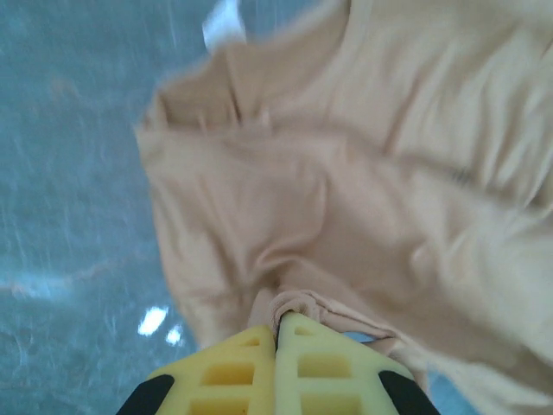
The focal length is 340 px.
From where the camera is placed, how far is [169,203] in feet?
0.75

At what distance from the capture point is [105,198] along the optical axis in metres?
0.24

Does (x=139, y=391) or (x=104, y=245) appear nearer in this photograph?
(x=139, y=391)

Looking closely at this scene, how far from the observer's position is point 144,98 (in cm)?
24.2

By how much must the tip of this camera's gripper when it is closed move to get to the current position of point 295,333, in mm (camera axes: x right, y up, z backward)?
(4, 4, 11)

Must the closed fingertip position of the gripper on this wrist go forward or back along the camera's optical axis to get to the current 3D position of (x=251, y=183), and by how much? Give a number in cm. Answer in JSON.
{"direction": "forward", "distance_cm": 13.6}

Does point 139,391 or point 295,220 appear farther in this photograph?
point 295,220

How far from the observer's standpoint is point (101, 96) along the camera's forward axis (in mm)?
242

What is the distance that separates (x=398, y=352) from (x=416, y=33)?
22.1 centimetres

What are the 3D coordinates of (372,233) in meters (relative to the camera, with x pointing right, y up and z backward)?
(0.071, -0.018, -0.238)

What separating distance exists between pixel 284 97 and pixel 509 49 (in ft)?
0.52

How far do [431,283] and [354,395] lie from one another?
0.680 ft

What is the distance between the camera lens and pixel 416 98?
23.3 centimetres

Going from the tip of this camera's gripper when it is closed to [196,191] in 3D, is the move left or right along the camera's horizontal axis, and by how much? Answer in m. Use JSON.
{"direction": "left", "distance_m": 0.052}

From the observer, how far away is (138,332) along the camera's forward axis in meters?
0.25

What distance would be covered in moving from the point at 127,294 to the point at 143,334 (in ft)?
0.10

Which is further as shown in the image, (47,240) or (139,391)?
(47,240)

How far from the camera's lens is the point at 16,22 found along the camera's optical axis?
0.24 meters

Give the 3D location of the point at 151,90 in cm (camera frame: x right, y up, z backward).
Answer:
(-8.6, 8.4, -24.2)

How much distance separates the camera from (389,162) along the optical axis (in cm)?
23.3

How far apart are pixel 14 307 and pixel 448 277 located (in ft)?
1.03

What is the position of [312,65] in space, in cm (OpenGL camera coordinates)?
(2.7, 9.8, -23.2)

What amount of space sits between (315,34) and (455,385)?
270mm

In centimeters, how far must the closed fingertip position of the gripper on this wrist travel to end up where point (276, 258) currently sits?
14.1

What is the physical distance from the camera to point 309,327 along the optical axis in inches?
3.31
